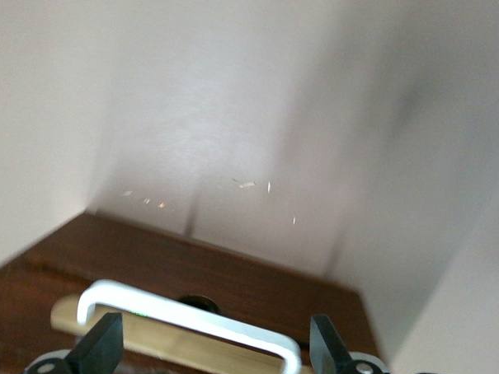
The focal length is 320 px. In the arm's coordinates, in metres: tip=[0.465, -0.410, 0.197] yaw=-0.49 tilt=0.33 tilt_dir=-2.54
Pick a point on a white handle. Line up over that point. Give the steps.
White handle: at (109, 292)
Where the gripper would land: (256, 190)
Offset right in the picture ≈ -0.088 m
Offset up in the picture ≈ -0.023 m
Picture right, in the arm's axes = (cos(yaw), sin(yaw)) = (cos(-0.49), sin(-0.49)) = (0.882, -0.471)
Picture up, in the arm's axes = (-sin(yaw), cos(yaw)) = (0.471, 0.882)
Move = offset right · picture right + offset up · picture up = -0.088 · (0.882, -0.471) + (-0.023) · (0.471, 0.882) = (-0.088, 0.021) m
Goal = tip + move = (0.465, -0.410) + (-0.088, 0.021) = (0.377, -0.389) m
Distance to move = √((-0.088)² + 0.021²) = 0.090 m
Lined up before the move (within 0.02 m)? 0.090 ≥ 0.02, so no
